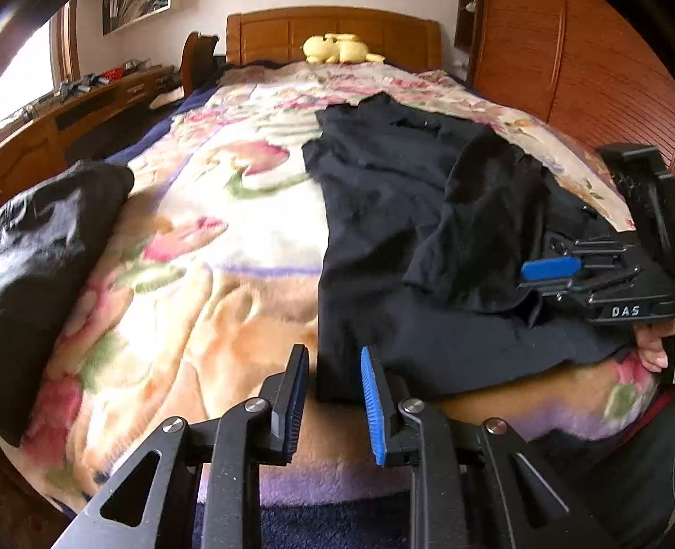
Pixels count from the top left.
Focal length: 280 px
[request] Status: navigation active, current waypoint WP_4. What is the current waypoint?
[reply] The current waypoint is WP_4.
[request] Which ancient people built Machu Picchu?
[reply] The Inca
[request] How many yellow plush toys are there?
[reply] There is one yellow plush toy.
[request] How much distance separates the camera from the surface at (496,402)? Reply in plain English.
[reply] The range from the camera to the surface at (496,402) is 11.4 centimeters.
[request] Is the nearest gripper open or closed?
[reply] The nearest gripper is open.
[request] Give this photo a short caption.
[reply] Dark garment laid on a floral bed
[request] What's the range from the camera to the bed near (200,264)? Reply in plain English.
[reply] The bed near (200,264) lies at roughly 20.7 centimeters from the camera.
